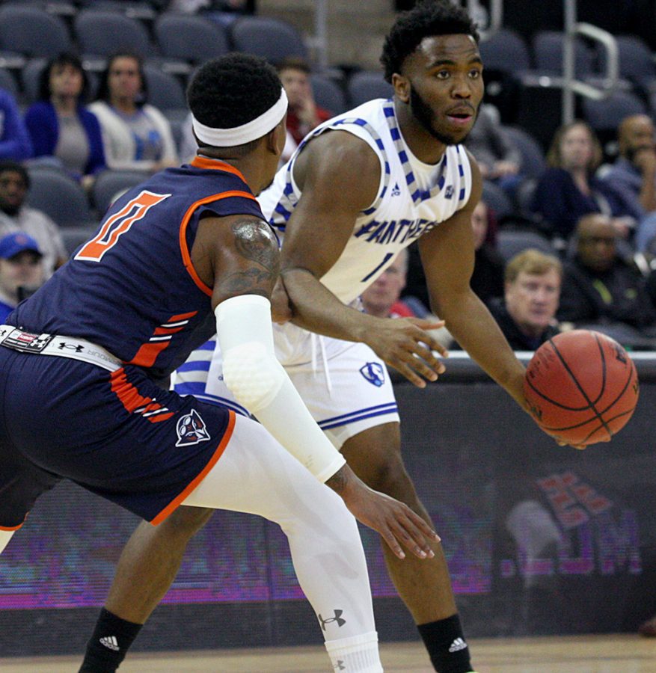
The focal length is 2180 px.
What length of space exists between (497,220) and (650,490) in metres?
5.68

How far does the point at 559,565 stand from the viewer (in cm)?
811

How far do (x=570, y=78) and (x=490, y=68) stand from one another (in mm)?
709

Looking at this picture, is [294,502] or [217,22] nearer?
[294,502]

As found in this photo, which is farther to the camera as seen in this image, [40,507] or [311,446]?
[40,507]

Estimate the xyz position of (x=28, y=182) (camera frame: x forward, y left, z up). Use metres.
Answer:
(11.18, 1.53, 0.79)

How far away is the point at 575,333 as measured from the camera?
20.1 feet

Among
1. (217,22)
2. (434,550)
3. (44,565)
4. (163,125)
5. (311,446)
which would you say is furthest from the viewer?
(217,22)

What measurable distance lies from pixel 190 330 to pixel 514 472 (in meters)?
3.39

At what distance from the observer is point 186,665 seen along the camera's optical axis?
740 cm

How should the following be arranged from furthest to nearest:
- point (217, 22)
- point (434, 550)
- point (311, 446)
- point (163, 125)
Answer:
point (217, 22), point (163, 125), point (434, 550), point (311, 446)

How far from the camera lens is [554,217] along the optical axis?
14139 millimetres

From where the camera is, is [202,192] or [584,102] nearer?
[202,192]

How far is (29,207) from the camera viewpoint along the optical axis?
38.7 feet

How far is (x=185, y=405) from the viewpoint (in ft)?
16.1

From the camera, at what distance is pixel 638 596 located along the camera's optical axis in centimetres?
820

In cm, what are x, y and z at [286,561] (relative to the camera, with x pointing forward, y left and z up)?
(784, 15, -81)

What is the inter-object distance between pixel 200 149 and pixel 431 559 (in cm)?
151

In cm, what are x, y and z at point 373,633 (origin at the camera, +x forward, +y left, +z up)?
(501, -10, -68)

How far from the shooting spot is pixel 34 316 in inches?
193

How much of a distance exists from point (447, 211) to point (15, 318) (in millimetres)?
1730

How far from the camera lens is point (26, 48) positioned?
14.9m

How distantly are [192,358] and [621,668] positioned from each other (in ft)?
6.24
